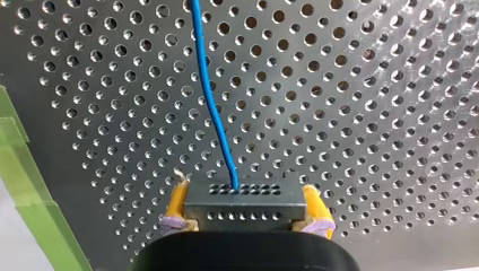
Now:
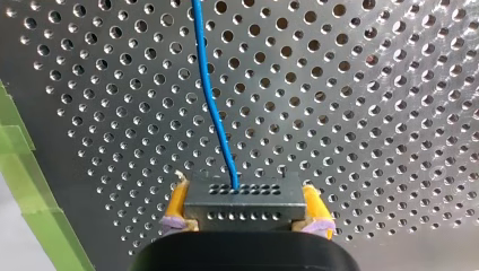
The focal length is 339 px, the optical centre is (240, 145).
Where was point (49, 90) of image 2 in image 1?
[43, 82]
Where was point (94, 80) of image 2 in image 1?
[88, 72]
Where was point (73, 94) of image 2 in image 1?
[68, 86]
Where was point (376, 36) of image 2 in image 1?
[373, 30]
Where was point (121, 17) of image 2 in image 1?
[116, 8]
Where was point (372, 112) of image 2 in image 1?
[368, 107]
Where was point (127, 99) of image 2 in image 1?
[121, 92]
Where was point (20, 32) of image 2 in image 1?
[14, 22]
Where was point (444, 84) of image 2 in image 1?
[441, 79]
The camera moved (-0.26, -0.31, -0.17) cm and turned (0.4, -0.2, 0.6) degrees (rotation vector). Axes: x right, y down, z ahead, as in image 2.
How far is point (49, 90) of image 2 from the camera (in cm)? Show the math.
Same point in image 1: (43, 82)
Lens distortion: small
Without the rotation = (43, 82) rotated by (-0.4, 0.2, -0.6) degrees = (44, 87)
Disparity in x = 44 - 49 = -5 px, too small to triangulate
Estimated depth ≈ 27.8 cm
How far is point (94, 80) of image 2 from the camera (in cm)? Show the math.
Same point in image 1: (88, 72)
Lens distortion: small
Without the rotation = (88, 72) rotated by (-0.4, 0.2, -0.6) degrees = (89, 76)
Disparity in x = 89 - 94 = -5 px, too small to triangulate
Estimated depth ≈ 27.2 cm
